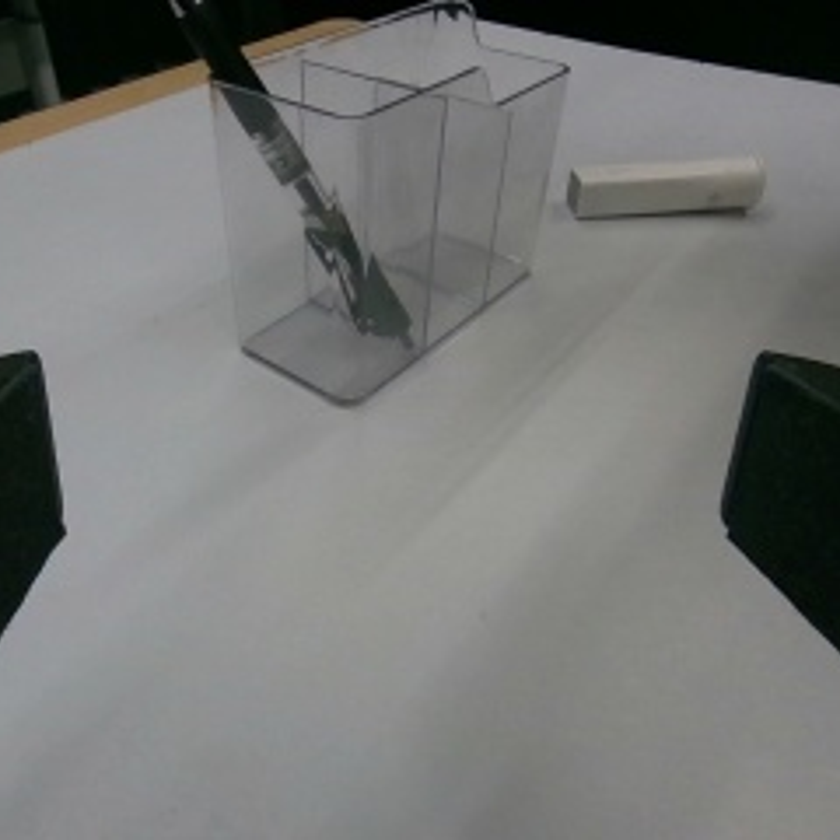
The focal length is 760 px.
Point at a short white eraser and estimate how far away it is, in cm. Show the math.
Location: (698, 183)
Opposite edges: (568, 193), (763, 182)
Apparent size = sqrt((763 - 568)**2 + (193 - 182)**2) = 195 px
Actual size ~ 9.3 cm
Depth = focal length * actual size / apparent size = 760 * 9.3 / 195 = 36.2 cm
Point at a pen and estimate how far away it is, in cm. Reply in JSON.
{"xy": [379, 316], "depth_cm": 25.6}
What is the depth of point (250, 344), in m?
0.288
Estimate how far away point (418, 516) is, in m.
0.231
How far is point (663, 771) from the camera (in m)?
0.172
